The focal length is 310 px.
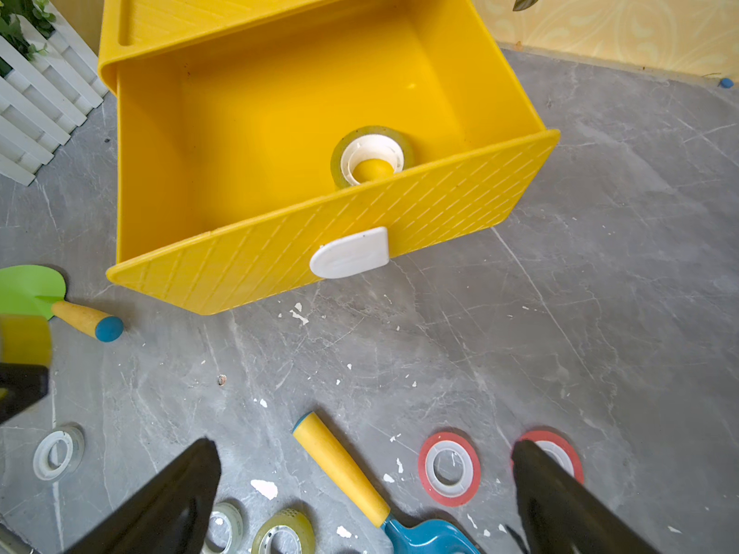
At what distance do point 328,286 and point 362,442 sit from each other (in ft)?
0.480

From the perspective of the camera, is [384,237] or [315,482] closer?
[384,237]

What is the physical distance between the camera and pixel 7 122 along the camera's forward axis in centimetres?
38.5

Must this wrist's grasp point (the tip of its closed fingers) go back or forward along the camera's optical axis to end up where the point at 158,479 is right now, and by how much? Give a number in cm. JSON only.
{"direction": "back", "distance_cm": 2.2}

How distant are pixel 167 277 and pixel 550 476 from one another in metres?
0.144

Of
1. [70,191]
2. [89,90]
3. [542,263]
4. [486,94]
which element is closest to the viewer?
[486,94]

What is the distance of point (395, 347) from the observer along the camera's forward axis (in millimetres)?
309

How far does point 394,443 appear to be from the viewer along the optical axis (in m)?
0.279

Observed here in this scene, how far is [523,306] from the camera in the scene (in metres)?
0.316

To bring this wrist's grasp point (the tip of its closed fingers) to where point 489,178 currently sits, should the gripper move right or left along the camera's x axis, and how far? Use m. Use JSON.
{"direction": "right", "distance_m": 0.053}

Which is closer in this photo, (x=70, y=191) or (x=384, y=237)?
(x=384, y=237)

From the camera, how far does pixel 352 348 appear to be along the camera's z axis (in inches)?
12.25

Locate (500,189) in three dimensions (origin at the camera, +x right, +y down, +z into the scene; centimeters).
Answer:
(6.0, -3.7, 14.5)

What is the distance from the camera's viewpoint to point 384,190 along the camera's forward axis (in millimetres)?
120

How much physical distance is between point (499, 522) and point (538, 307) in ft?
0.588

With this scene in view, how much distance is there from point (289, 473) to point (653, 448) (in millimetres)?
309

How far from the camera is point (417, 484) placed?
10.52 inches

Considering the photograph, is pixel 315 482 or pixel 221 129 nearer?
pixel 221 129

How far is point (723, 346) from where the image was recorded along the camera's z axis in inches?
11.51

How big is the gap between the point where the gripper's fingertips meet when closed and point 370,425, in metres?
0.205

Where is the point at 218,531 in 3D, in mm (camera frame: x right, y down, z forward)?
(-131, 205, 263)

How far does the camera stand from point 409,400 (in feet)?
0.956

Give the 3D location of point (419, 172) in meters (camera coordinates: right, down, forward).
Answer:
(0.018, -0.036, 0.116)

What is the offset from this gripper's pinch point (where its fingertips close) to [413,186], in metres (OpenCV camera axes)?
(0.020, -0.084, 0.028)

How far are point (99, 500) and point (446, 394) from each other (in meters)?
0.333

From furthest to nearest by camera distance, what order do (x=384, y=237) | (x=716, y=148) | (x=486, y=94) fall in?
(x=716, y=148)
(x=486, y=94)
(x=384, y=237)

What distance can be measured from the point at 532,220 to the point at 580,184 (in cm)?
7.1
